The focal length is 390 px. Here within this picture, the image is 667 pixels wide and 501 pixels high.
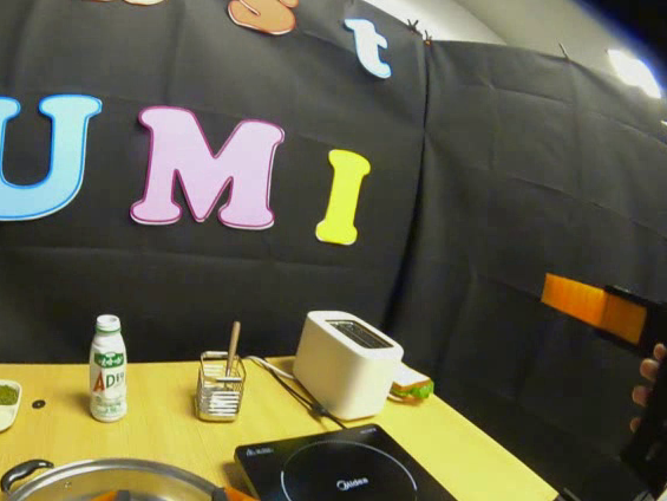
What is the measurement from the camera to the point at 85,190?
63.5cm

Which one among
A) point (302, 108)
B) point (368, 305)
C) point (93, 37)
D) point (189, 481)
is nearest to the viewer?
point (189, 481)

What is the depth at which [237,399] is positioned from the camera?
58.0 centimetres

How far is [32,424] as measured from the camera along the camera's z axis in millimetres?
386

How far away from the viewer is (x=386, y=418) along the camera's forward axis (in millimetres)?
672

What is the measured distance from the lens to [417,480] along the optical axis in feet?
1.451

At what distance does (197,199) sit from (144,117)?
24.0cm

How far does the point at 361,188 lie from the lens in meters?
1.103

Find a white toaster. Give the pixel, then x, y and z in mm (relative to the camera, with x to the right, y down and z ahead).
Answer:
(350, 363), at (38, 218, 646)

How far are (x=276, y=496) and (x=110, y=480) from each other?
209 mm

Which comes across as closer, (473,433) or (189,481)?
(189,481)

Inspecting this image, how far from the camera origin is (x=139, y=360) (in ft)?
2.506

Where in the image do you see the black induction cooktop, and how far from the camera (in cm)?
(361, 489), 40.5 cm

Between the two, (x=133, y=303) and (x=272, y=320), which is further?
(x=272, y=320)

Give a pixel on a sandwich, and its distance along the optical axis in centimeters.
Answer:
(412,386), 74.9 centimeters

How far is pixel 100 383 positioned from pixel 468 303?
3.667 feet

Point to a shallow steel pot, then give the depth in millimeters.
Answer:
(54, 481), 254 millimeters

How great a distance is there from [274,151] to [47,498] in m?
0.902

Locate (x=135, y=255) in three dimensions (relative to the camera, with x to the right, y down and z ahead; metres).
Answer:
(-0.418, 0.004, 0.725)

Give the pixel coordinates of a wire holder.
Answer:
(221,389)

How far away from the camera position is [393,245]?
1.233 meters

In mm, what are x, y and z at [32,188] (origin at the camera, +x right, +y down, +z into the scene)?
(-550, -169, 551)

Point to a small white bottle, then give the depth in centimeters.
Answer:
(108, 369), 45.9 centimeters
